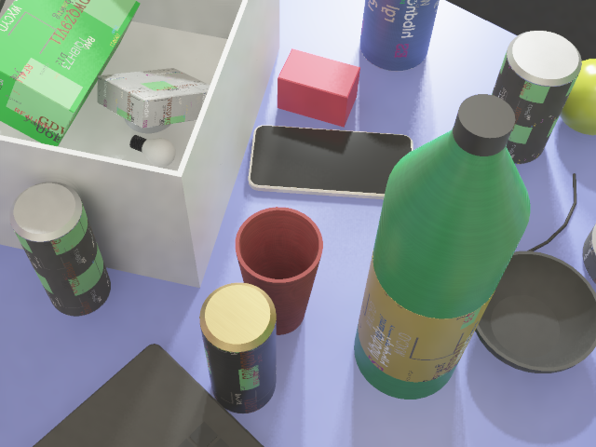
How far back from the lens is the can located at x=240, y=345 in centimeters?
54.3 cm
What distance separates pixel x=113, y=221 from the camera in centimeters?
64.8 cm
What is the distance between the camera and pixel x=123, y=58 in centimeters?
85.4 cm
At what distance from the camera does the bottle located at x=440, y=250 appear in centimeters?
46.7 cm
What's the camera's distance to the box located at x=153, y=96 in centimeters?
70.4 cm
Camera distance of the block located at x=318, y=88 in centimeters?
78.1 cm
how far away is pixel x=357, y=28 from the camera in this shot
In centimeters, please.
89.0 cm
